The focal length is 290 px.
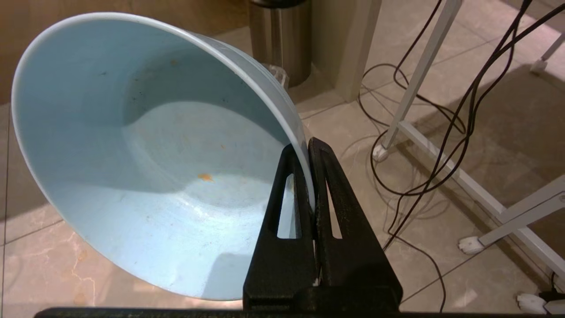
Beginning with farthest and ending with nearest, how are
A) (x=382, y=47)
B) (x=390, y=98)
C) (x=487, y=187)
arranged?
(x=382, y=47) > (x=390, y=98) > (x=487, y=187)

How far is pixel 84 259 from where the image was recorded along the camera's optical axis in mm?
733

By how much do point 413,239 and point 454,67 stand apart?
749 millimetres

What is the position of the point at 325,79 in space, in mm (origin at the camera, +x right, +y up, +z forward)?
(157, 307, 1068)

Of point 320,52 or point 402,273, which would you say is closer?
point 402,273

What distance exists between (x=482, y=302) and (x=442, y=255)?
128 mm

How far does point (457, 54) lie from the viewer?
3.750 feet

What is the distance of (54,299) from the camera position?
26.95 inches

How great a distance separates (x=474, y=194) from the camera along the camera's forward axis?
68.4 centimetres

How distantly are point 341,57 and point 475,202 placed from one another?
59.5 cm

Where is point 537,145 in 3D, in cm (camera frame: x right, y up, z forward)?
(82.2, 5.0, 90.8)

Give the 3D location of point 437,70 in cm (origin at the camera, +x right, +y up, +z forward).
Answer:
(59.6, 35.3, 109.3)

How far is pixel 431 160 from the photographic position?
86.3 centimetres

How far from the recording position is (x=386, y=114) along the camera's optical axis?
3.207 ft

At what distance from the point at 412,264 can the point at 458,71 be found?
0.80 metres

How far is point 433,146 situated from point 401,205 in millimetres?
185

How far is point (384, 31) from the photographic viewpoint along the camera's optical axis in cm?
123.5

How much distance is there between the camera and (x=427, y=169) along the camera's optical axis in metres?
0.85

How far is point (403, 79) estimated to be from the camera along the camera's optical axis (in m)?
1.07

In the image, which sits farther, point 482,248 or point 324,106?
point 324,106

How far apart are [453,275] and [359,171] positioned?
0.35 m

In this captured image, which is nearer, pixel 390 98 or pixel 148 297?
pixel 148 297

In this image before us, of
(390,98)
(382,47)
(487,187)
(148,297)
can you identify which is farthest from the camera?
(382,47)
